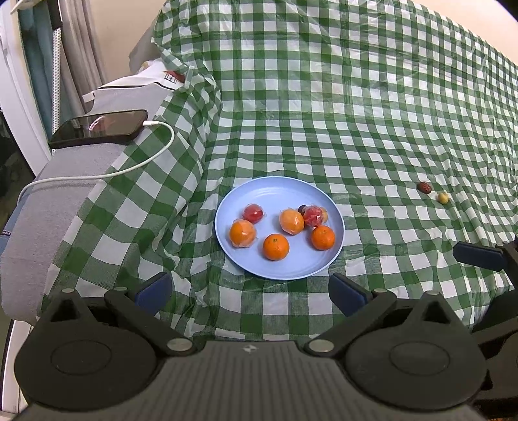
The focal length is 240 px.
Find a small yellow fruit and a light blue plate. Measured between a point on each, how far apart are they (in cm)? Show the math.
Small yellow fruit: at (443, 198), depth ~ 40.7 cm
Light blue plate: at (275, 195), depth ~ 41.9 cm
Difference in the image plane ~ 38.2 cm
Depth difference = 41.9 - 40.7 = 1.2 cm
Straight-line distance = sqrt(difference in the image plane**2 + depth difference**2) = sqrt(38.2**2 + 1.2**2) = 38.2 cm
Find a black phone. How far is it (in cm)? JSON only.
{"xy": [119, 127], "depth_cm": 28.8}
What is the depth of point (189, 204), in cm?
40.3
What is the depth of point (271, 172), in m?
0.47
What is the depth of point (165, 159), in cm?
33.7
